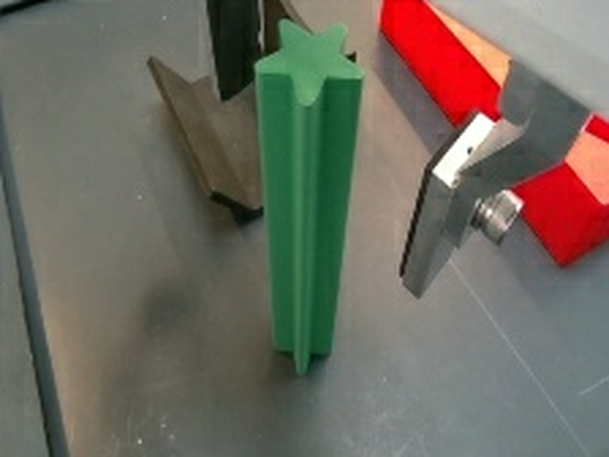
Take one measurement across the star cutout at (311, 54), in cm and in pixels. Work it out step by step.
Actual size ≈ 2.8 cm
Edges: (267, 76), (344, 39)
Apparent size = √((344 - 267)² + (76 - 39)²) = 85 px
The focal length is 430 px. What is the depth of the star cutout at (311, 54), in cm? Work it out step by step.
Distance from the camera = focal length × actual size / apparent size = 430 × 2.8 / 85 = 14.2 cm
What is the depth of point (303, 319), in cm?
21.2
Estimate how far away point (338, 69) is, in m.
0.135
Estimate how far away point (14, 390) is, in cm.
22.4
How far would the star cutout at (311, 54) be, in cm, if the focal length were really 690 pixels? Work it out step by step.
Distance from the camera = focal length × actual size / apparent size = 690 × 2.8 / 85 = 22.7 cm
